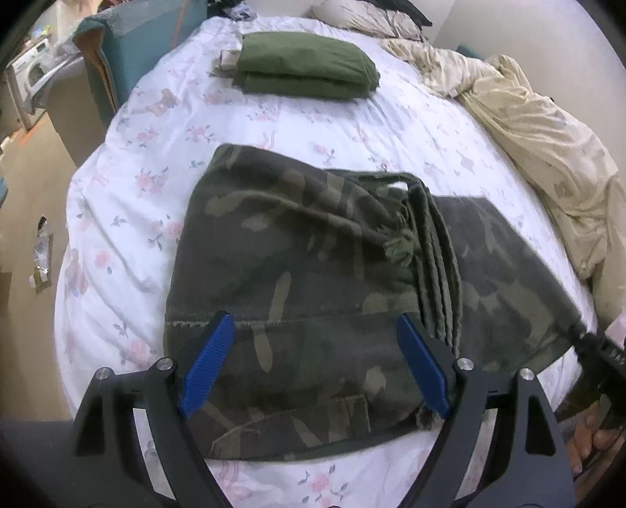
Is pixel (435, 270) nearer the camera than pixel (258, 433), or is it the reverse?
pixel (258, 433)
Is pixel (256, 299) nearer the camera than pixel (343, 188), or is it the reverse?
pixel (256, 299)
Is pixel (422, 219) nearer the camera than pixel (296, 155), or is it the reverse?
pixel (422, 219)
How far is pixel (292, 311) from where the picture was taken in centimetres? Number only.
19.3
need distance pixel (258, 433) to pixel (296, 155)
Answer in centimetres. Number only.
32.2
